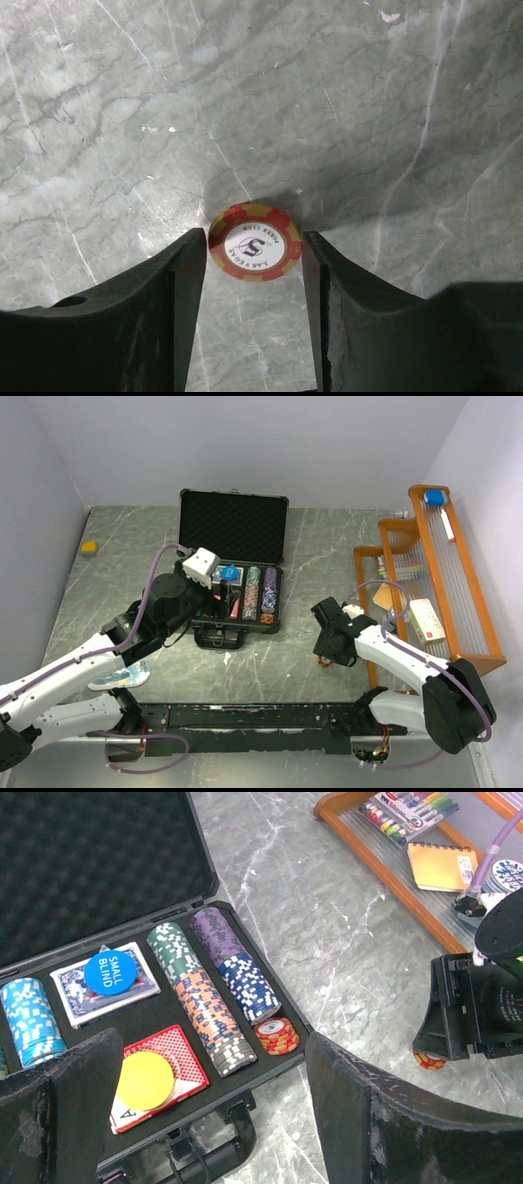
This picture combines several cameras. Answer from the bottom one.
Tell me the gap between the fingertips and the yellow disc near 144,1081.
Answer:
I estimate 178 mm.
